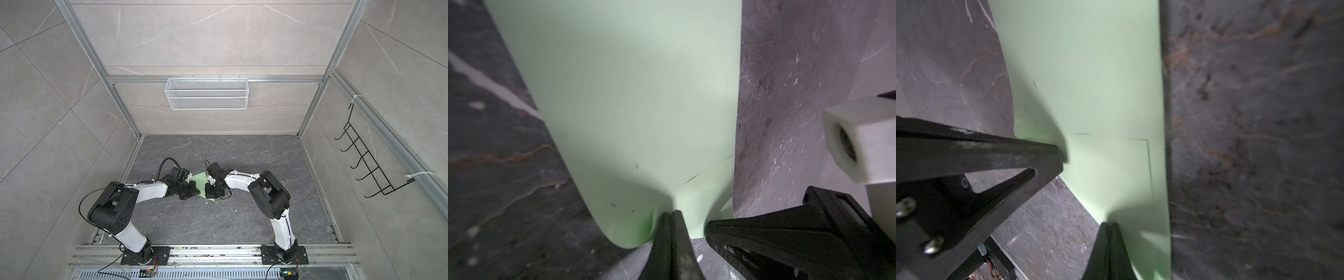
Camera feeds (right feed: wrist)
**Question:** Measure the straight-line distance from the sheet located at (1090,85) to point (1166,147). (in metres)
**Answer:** roughly 0.042 m

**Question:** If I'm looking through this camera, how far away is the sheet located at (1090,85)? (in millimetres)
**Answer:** roughly 71 mm

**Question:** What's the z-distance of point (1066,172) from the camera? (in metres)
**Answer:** roughly 0.102 m

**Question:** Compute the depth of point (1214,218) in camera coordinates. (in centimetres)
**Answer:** roughly 6.2 cm

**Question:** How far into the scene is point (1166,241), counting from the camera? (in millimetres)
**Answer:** roughly 77 mm

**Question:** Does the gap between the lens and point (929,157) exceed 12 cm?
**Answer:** no

